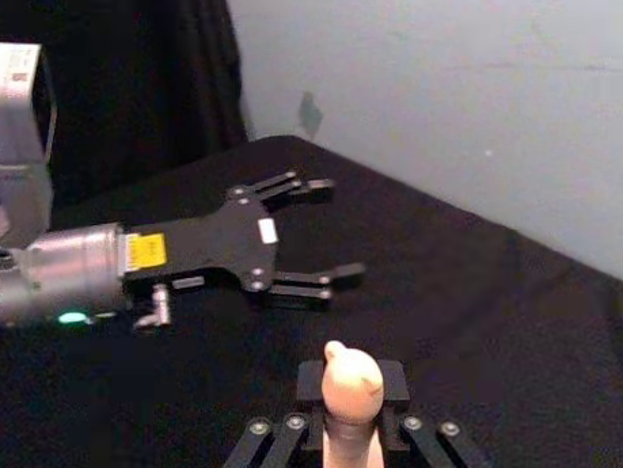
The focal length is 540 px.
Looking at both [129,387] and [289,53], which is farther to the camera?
[289,53]

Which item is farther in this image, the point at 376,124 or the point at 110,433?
the point at 376,124

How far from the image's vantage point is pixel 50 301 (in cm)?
31.7

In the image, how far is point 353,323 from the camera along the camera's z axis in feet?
1.514

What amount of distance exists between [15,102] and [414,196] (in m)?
0.479

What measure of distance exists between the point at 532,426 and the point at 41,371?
387mm

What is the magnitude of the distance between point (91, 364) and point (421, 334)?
0.278 m

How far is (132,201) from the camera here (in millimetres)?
726

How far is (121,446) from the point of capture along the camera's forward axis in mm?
381

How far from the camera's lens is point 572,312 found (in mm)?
431

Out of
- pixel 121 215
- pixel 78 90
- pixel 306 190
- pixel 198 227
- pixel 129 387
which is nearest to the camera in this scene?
pixel 198 227

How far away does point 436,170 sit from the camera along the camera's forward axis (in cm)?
61.1

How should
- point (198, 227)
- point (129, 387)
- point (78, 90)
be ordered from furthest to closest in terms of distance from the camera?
point (78, 90) → point (129, 387) → point (198, 227)

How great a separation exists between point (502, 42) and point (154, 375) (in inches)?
16.34

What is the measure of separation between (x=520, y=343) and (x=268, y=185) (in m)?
0.229

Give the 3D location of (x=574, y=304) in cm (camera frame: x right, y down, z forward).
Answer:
(21.8, 5.8, 43.8)

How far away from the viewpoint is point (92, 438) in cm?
39.0

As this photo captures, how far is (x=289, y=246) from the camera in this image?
0.582 m

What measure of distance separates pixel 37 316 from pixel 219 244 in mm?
113

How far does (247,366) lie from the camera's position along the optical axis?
1.428 feet

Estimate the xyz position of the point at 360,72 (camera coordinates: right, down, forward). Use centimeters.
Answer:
(6.1, -20.1, 65.3)

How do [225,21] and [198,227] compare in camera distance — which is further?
[225,21]

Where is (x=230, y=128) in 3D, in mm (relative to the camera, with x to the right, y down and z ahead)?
(-146, -192, 961)
